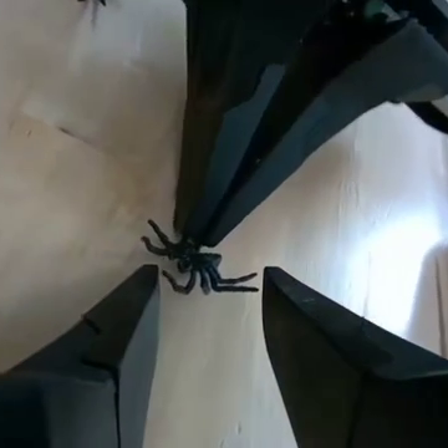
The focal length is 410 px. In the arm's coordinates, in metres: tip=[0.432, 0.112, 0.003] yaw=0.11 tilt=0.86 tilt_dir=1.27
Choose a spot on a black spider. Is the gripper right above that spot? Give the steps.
Black spider: pixel (198, 263)
Where the gripper would land: (203, 296)
Gap right in the picture ~ -0.004 m
Gap up in the picture ~ 0.009 m
Picture right, in the arm's axes = (cos(yaw), sin(yaw)) = (cos(0.11), sin(0.11)) = (0.994, 0.110)
Picture up, in the arm's axes = (-sin(yaw), cos(yaw)) = (-0.110, 0.994)
Move = gap right * picture right + gap up * picture up = -0.004 * (0.994, 0.110) + 0.009 * (-0.110, 0.994) = (-0.005, 0.009) m
Goal = tip + move = (0.432, 0.112) + (-0.005, 0.009) = (0.427, 0.121) m
Length of the move = sqrt((-0.005)**2 + 0.009**2) = 0.010 m
Lined up (within 0.02 m)? 0.010 < 0.02, so yes
